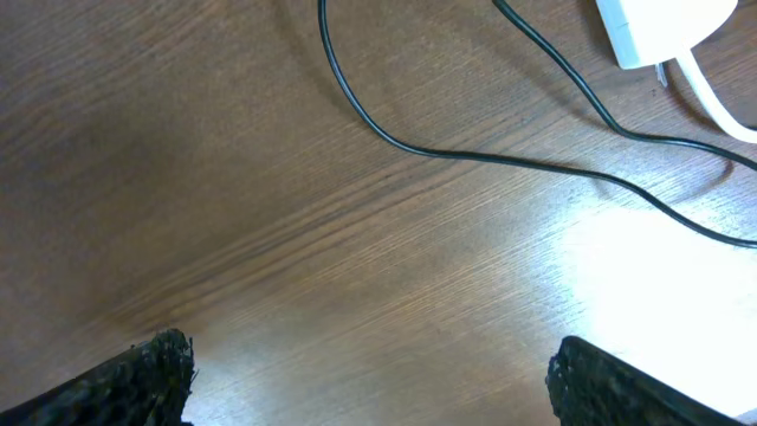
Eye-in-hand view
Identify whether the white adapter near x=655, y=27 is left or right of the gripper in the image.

Right.

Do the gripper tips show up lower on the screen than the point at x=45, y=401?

No.

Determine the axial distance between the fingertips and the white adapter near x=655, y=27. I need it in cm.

Looks like 18.6 cm.

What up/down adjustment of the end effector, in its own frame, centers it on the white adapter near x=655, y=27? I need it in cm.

Move the gripper 7.7 cm up.

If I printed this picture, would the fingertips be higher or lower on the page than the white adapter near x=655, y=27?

In the picture, the fingertips appear lower than the white adapter near x=655, y=27.

